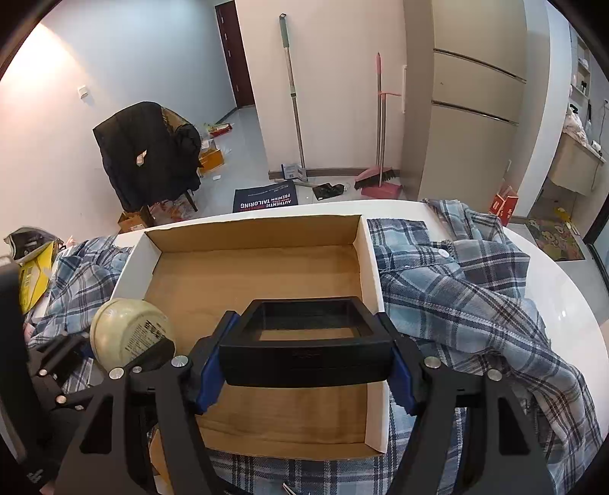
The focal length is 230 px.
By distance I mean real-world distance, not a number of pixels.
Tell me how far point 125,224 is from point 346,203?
5.854 feet

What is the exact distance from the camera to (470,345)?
0.132m

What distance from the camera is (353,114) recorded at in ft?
4.009

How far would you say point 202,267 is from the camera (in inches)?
9.04

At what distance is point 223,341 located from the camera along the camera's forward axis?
8.7cm

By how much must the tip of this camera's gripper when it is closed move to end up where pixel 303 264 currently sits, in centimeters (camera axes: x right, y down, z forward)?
(-0.1, -2.7, 9.0)

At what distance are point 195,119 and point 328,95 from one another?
214.3cm

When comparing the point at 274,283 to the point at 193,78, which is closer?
the point at 274,283

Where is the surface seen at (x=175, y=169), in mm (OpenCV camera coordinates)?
(-730, -484, 1128)

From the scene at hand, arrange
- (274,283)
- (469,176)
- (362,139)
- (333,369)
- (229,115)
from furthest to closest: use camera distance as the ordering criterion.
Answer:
1. (229,115)
2. (362,139)
3. (469,176)
4. (274,283)
5. (333,369)

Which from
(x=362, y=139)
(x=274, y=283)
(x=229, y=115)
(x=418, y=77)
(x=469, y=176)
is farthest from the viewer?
(x=229, y=115)

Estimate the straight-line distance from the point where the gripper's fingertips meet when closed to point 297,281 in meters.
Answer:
0.081

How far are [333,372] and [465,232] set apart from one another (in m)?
0.221

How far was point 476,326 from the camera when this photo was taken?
12.8cm

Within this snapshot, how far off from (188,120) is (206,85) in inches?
31.66

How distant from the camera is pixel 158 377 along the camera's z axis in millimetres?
61

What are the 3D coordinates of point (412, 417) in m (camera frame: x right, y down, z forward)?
(0.080, 0.120, 0.127)

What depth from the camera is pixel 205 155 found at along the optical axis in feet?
6.019

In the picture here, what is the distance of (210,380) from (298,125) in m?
1.490

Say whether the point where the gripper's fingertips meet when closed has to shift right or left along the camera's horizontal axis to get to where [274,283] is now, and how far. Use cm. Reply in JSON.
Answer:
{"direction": "left", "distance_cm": 2.7}

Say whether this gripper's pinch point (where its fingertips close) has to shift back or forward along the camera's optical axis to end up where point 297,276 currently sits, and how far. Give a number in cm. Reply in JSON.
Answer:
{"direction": "forward", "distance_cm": 8.3}

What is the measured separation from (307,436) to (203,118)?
342.2cm

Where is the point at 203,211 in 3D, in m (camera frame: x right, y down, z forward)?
(-0.720, -0.308, 1.549)

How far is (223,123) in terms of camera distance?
9.496 feet

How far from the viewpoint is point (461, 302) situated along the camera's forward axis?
14.7cm

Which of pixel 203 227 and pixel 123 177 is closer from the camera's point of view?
pixel 203 227

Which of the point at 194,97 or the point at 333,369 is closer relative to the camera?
the point at 333,369
